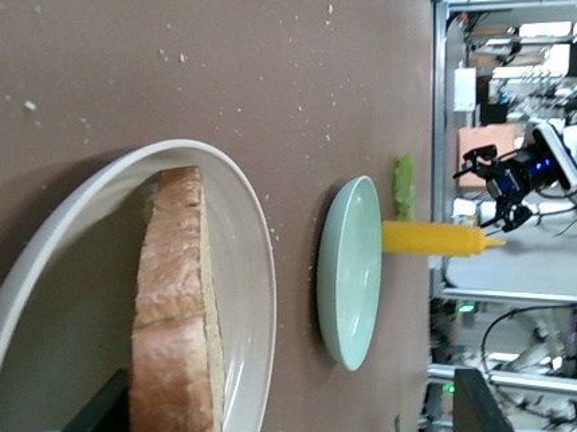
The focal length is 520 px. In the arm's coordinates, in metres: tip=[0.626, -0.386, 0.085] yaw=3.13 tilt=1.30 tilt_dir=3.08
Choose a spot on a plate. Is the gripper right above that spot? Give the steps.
Plate: pixel (63, 297)
Going straight down, the gripper lands at: (81, 350)
Gap right in the picture ≈ -0.005 m
Gap up in the picture ≈ 0.022 m
Picture right, in the arm's axes = (cos(yaw), sin(yaw)) = (cos(3.13), sin(3.13)) = (-1.000, 0.012)
Picture up, in the arm's axes = (-sin(yaw), cos(yaw)) = (-0.012, -1.000)
Move = gap right · picture right + gap up · picture up = -0.005 · (-1.000, 0.012) + 0.022 · (-0.012, -1.000) = (0.005, -0.022) m
New position = tip + move = (0.626, -0.386) + (0.005, -0.022) = (0.631, -0.408) m
Distance to move = √(0.005² + (-0.022)²) = 0.023 m
Lined up (within 0.02 m)? 0.023 ≥ 0.02, so no
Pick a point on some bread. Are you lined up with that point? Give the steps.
Bread: pixel (176, 325)
Going straight down, the gripper lands at: (81, 350)
Gap right in the picture ≈ -0.038 m (as if seen from straight overhead; perspective puts the point's pixel right of the landing spot)
Gap up in the picture ≈ 0.033 m
Picture right, in the arm's axes = (cos(yaw), sin(yaw)) = (cos(3.13), sin(3.13)) = (-1.000, 0.012)
Picture up, in the arm's axes = (-sin(yaw), cos(yaw)) = (-0.012, -1.000)
Move = gap right · picture right + gap up · picture up = -0.038 · (-1.000, 0.012) + 0.033 · (-0.012, -1.000) = (0.038, -0.033) m
New position = tip + move = (0.626, -0.386) + (0.038, -0.033) = (0.664, -0.419) m
Distance to move = √(0.038² + (-0.033)²) = 0.050 m
Lined up (within 0.02 m)? 0.050 ≥ 0.02, so no
